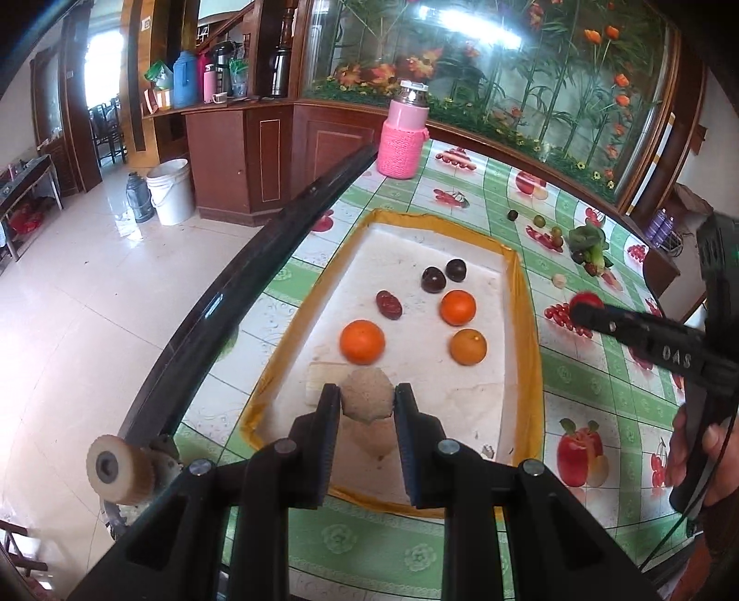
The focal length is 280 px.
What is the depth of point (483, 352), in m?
0.23
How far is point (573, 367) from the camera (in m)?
0.26
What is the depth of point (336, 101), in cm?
104.8
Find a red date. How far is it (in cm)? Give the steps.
Position in the image: (388, 305)
Edge pixels: (376, 295), (401, 315)
Size in the image = sqrt((401 - 376)**2 + (315 - 295)**2) = 32 px
Actual size ~ 3.0 cm
Depth = focal length * actual size / size in the image = 280 * 3.0 / 32 = 26.2 cm
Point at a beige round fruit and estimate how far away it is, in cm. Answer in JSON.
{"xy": [367, 399], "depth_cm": 11.7}
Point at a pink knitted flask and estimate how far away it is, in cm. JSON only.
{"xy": [401, 137], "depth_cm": 40.2}
